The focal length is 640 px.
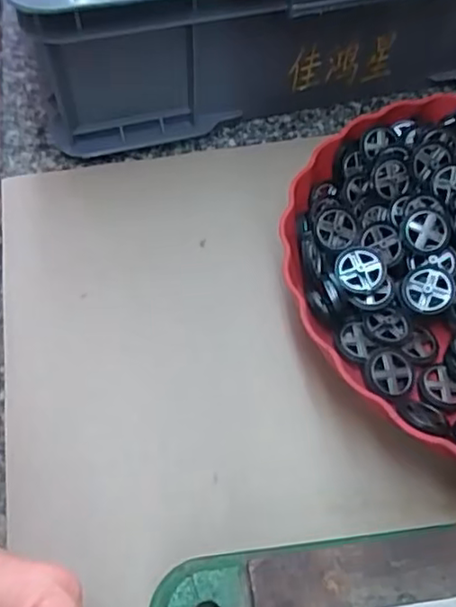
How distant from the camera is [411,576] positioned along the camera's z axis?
0.862 ft

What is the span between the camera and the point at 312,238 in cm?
35.8

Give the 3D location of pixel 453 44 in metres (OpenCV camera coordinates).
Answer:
(0.161, -0.186, 0.449)

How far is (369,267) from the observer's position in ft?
1.172

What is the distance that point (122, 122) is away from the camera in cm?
42.5

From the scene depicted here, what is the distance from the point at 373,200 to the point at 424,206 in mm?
29

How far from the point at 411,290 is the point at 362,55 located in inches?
7.40

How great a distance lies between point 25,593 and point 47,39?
27.3 cm

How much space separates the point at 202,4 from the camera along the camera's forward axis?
34.8cm

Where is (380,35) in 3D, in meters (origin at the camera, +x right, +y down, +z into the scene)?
(0.105, -0.185, 0.429)

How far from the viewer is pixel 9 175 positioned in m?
0.424

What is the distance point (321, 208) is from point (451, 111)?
0.393 feet

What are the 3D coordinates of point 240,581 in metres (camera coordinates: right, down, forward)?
(0.005, 0.113, 0.271)

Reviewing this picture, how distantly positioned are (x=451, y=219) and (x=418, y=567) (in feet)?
0.630

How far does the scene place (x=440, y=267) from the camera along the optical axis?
356 millimetres

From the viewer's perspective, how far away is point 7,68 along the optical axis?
48.7 centimetres

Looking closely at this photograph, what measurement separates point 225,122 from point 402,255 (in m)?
0.165

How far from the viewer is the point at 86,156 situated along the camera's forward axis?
16.76 inches
